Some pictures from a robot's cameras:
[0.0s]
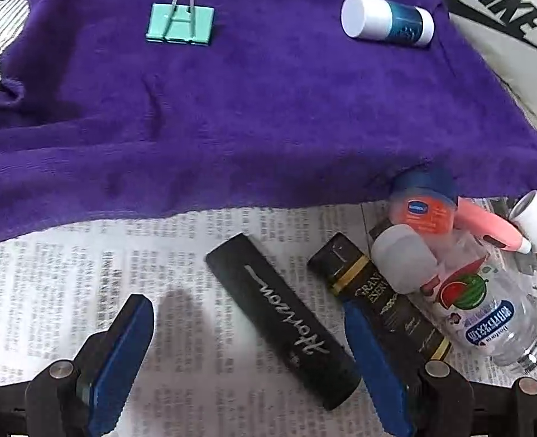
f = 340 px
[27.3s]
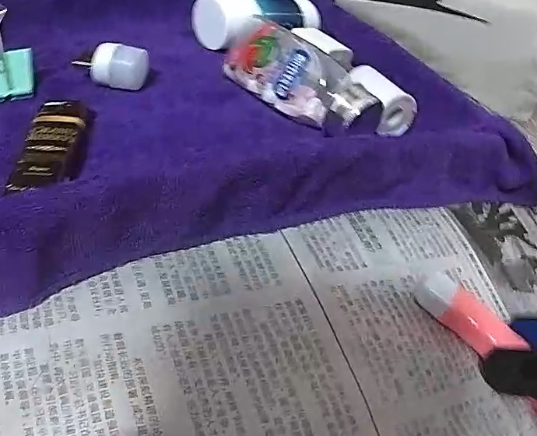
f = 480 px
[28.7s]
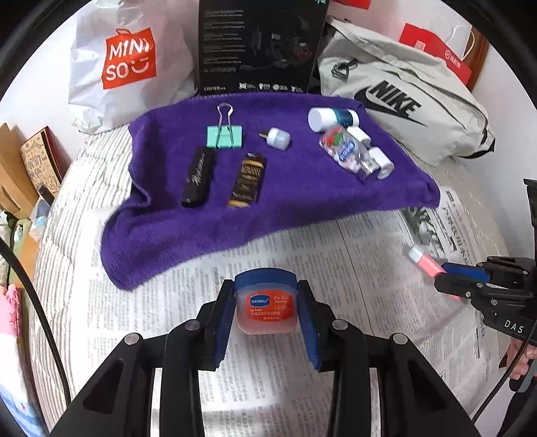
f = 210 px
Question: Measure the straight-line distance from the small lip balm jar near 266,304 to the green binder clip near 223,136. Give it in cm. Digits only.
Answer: 19.8

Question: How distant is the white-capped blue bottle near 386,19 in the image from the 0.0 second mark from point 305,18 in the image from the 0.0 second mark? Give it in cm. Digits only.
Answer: 6.4

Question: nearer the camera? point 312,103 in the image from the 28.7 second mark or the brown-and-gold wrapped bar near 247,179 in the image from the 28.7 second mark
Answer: brown-and-gold wrapped bar near 247,179 in the image from the 28.7 second mark

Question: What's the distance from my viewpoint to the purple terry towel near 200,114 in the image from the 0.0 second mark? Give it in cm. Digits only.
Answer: 17.2

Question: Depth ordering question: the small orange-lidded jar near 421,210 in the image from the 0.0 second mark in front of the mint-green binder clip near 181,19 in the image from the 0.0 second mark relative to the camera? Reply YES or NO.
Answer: YES

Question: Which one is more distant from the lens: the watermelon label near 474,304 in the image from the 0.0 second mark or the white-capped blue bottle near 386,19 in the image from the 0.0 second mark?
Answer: white-capped blue bottle

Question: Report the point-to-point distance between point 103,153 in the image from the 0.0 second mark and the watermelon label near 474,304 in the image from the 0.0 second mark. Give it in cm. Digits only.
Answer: 16.5

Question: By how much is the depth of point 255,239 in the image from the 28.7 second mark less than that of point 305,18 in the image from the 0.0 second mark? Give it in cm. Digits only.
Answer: 6.4

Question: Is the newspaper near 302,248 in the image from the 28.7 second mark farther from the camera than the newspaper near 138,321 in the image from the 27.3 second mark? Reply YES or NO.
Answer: YES

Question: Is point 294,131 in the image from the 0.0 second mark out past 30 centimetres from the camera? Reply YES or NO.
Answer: NO

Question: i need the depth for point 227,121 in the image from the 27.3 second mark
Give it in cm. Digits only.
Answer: 22.7

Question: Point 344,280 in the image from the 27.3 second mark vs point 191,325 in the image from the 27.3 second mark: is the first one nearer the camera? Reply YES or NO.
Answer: NO

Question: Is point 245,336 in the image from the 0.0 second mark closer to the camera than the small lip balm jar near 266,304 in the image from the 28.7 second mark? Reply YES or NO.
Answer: NO

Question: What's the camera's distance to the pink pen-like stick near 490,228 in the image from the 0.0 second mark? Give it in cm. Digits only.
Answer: 17.0

